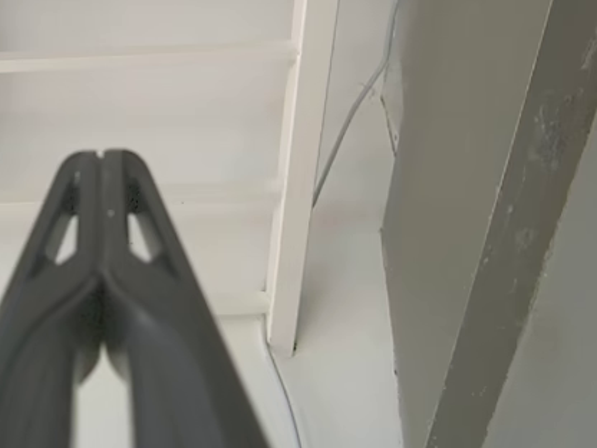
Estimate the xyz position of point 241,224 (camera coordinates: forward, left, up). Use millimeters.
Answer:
(1077, 82, -2)

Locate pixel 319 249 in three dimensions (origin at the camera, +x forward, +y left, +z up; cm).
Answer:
(111.5, -2.8, -3.6)

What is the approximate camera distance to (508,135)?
787mm

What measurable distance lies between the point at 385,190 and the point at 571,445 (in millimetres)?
413

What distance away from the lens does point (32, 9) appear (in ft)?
3.063

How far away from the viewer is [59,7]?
94.3cm

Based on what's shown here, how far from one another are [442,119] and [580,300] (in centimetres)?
23.7

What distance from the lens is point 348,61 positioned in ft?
3.570

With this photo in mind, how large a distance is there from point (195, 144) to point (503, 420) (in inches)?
21.20

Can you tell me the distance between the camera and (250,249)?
3.522ft

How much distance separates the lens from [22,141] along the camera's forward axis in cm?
101.0

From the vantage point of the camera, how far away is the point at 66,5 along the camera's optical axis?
3.095 ft

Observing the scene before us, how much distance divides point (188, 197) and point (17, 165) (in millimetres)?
302

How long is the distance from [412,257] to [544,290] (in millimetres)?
180

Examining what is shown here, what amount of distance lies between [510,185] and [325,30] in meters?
0.243

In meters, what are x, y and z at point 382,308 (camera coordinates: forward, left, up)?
(1.133, -0.114, -0.118)

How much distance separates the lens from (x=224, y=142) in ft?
3.675

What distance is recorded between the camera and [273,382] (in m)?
1.067
